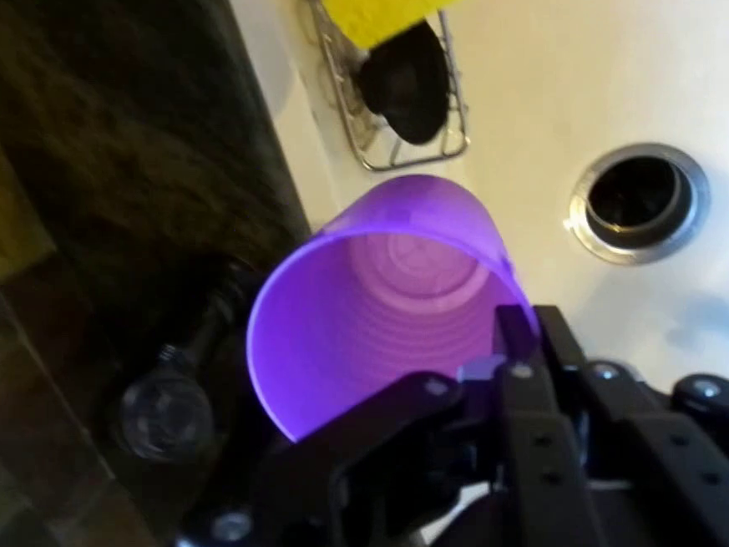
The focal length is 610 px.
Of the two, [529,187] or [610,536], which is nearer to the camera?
[610,536]

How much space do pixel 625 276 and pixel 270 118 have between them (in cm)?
37.2

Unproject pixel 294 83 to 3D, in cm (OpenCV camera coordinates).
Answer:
(-3.7, -10.1, 33.1)

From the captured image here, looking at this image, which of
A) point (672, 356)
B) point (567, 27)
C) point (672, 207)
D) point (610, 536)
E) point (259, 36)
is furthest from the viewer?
point (672, 356)

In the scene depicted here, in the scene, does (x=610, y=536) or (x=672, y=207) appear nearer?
(x=610, y=536)

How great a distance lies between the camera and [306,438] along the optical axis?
10.4 centimetres

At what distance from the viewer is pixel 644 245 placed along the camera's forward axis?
53.5 cm

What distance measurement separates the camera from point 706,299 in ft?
1.750

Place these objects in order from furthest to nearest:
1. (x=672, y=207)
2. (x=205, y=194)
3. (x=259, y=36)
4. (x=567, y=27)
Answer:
(x=672, y=207)
(x=567, y=27)
(x=205, y=194)
(x=259, y=36)

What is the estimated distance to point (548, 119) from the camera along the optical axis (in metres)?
0.495

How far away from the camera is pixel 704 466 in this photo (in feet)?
0.284

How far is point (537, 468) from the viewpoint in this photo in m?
0.088

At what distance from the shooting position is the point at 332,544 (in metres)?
0.087

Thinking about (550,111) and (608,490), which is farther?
(550,111)

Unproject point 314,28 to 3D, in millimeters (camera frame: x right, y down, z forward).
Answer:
(-28, -137, 348)

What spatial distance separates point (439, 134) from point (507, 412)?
0.290 meters

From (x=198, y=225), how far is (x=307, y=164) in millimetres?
71

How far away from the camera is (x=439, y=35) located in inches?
14.06

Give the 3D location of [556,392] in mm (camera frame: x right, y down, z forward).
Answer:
(40, 25, 124)

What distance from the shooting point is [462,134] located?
377mm

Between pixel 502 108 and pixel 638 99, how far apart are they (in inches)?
4.21

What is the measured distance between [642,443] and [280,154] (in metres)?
0.265
